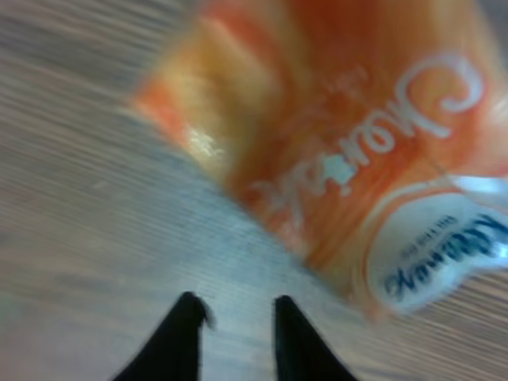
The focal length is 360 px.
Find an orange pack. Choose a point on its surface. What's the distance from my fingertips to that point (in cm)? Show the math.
Where the fingertips would meet: at (246, 312), depth: about 9.5 cm
Orange pack: at (336, 94), depth: about 8.1 cm
Forward = object depth - fingertip depth = 8.1 - 9.5 = -1.4 cm
Right of the fingertips: about 2.0 cm
Down from the fingertips: about -5.5 cm
Straight-line distance = sqrt(forward^2 + right^2 + down^2) = sqrt((-1.4)^2 + 2.0^2 + (-5.5)^2) = 6.0 cm
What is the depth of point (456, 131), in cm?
8.0
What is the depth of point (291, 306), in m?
0.08
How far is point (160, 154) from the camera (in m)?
0.10
